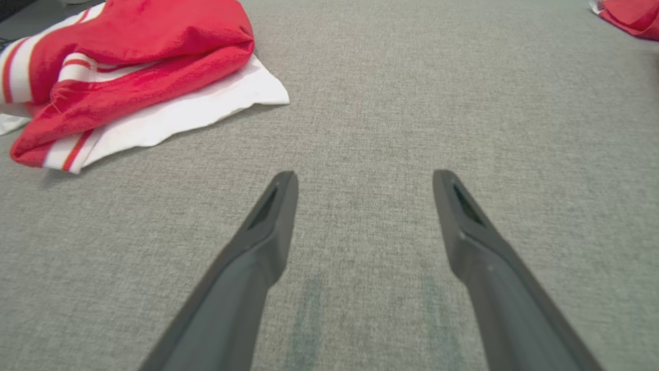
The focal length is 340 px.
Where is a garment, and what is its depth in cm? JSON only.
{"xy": [154, 46], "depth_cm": 20.7}
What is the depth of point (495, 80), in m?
0.228
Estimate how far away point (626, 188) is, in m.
0.166
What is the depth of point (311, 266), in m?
0.142
